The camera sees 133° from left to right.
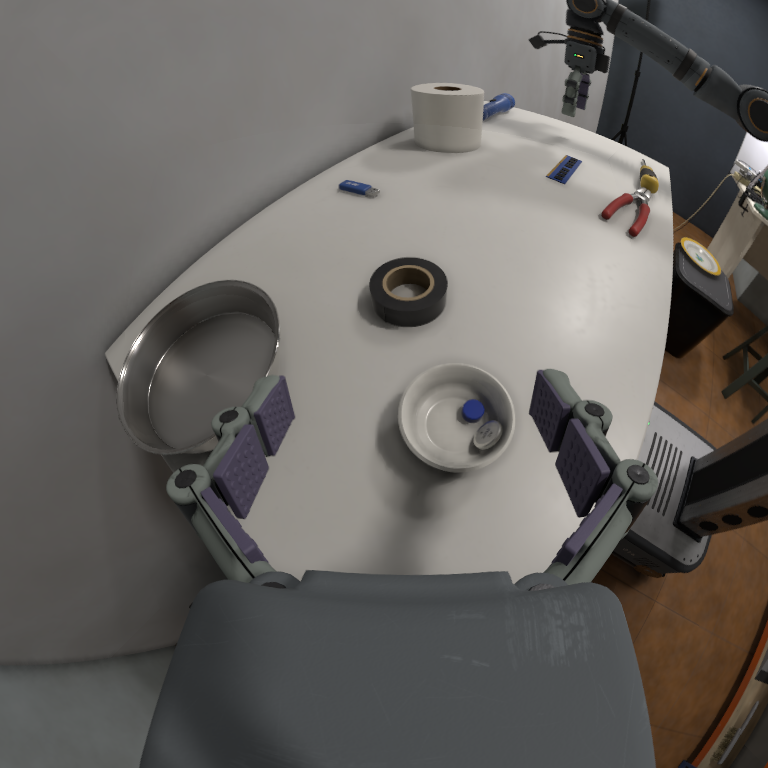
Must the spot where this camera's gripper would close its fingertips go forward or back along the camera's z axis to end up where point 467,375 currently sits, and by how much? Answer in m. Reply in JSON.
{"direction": "forward", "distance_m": 0.067}

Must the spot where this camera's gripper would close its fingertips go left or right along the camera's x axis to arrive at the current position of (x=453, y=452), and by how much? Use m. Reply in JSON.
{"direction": "right", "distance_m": 0.031}

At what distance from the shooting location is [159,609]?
23.13 inches

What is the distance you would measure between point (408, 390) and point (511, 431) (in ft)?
0.217

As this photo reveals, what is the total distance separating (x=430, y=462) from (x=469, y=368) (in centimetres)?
6.5

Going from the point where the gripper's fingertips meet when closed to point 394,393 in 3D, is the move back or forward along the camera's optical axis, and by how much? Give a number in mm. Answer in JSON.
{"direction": "forward", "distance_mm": 88}

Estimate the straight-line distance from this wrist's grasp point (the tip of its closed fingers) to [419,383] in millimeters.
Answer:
65

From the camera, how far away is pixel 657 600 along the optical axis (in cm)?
66.0

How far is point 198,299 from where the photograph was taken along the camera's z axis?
25.3cm

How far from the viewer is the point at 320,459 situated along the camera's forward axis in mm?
210

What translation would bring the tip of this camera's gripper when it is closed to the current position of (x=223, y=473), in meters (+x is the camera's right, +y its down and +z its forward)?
(-0.059, 0.023, -0.051)

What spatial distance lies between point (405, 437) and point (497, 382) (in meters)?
0.066

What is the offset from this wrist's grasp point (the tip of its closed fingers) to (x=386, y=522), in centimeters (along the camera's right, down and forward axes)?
(-1.0, 7.9, 4.7)

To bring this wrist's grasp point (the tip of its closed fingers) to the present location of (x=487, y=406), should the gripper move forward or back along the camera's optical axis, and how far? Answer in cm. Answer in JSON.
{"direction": "forward", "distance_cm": 6.6}

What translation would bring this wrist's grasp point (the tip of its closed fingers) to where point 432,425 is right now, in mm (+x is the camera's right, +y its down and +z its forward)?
(19, 22, 67)

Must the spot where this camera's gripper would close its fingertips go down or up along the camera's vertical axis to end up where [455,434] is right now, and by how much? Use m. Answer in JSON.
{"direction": "down", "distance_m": 0.027}

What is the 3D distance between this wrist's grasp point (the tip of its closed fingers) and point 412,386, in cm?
6.2

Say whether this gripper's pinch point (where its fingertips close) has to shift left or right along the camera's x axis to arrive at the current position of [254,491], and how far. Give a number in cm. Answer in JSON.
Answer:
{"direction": "left", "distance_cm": 5.7}

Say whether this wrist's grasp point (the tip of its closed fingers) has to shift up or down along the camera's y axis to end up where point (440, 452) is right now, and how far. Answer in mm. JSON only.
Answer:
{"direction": "down", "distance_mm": 37}

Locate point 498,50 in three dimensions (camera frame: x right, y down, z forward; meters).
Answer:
(0.292, -0.852, 0.502)
